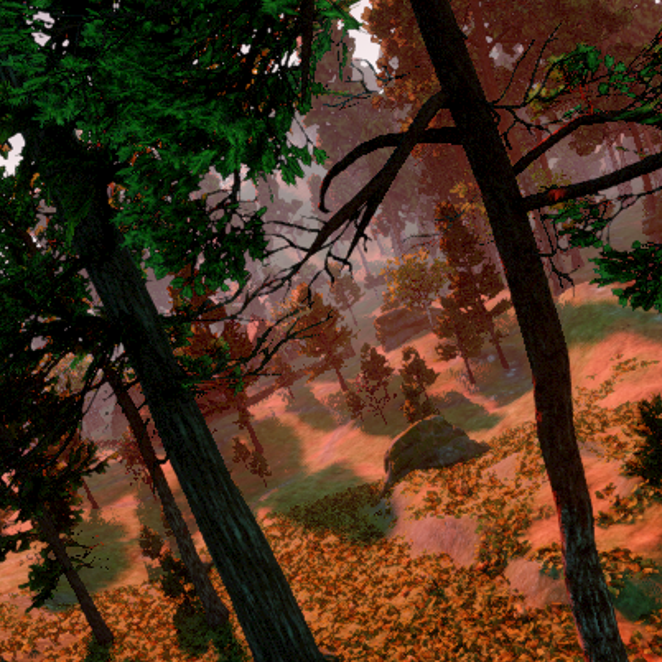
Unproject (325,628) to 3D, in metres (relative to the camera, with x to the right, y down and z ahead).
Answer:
(-0.31, 11.06, 19.28)

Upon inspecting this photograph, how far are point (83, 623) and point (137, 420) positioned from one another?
13.8 meters

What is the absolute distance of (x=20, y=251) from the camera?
18744 millimetres

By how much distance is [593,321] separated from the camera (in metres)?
40.2

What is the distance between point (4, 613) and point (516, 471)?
94.8 feet

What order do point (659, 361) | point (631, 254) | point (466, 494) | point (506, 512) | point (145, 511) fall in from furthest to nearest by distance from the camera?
point (145, 511), point (659, 361), point (466, 494), point (506, 512), point (631, 254)

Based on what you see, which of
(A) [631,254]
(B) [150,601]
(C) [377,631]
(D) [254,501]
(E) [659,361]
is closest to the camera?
(A) [631,254]

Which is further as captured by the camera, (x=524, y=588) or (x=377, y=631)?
(x=377, y=631)

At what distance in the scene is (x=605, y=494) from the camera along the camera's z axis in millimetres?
18458

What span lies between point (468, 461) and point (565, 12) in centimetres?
4527

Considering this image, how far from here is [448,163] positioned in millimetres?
75719

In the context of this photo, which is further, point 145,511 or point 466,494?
point 145,511

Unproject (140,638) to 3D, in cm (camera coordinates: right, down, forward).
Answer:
(-934, 1505, 2412)

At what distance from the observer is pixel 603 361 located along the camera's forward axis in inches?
1433

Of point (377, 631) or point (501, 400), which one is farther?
point (501, 400)

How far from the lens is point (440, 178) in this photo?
74691 mm

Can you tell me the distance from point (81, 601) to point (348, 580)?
13149mm

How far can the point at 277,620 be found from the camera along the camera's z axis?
14885mm

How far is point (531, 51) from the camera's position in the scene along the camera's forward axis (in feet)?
207

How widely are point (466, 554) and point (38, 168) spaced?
59.6ft

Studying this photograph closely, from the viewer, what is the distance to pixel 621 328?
3784 centimetres

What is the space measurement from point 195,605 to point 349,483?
54.1 feet

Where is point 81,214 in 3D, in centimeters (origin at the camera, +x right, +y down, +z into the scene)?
(-578, -266, 1155)
